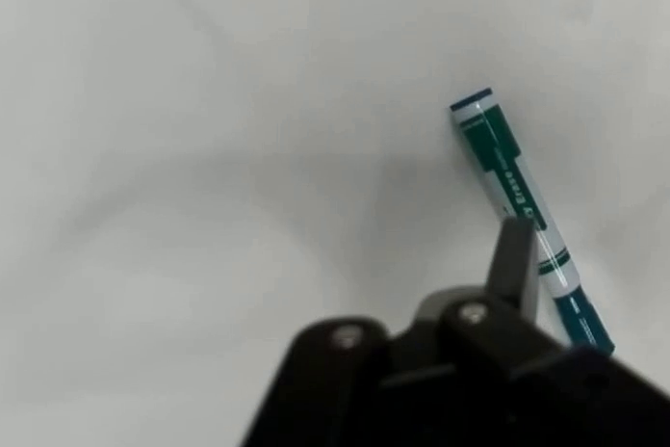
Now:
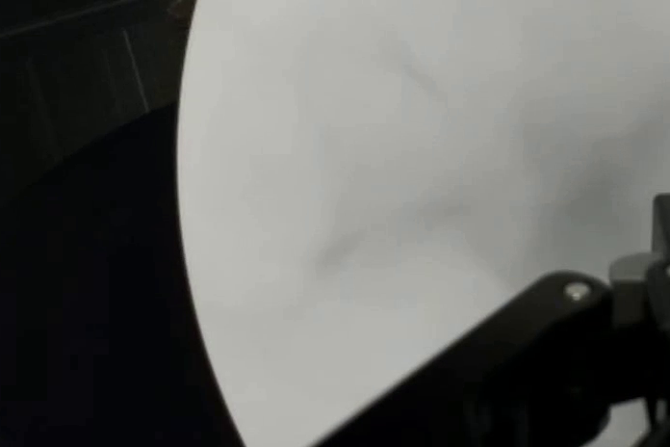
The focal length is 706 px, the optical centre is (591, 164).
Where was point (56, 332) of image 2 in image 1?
out of view
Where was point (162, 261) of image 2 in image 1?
out of view
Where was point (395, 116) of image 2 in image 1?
[132, 155]
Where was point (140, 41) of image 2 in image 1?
out of view
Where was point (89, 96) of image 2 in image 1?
out of view
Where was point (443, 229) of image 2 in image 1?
[176, 288]
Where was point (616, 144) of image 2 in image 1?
[387, 217]
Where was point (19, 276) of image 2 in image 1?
out of view
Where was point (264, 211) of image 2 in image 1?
out of view
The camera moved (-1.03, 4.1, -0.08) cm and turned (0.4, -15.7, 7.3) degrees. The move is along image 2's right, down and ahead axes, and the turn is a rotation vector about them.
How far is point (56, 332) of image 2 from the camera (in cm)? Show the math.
Same point in image 1: out of view, so can't triangulate
Depth ≈ 68.3 cm
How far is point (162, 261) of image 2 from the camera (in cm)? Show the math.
Same point in image 1: out of view, so can't triangulate
Depth ≈ 65.9 cm
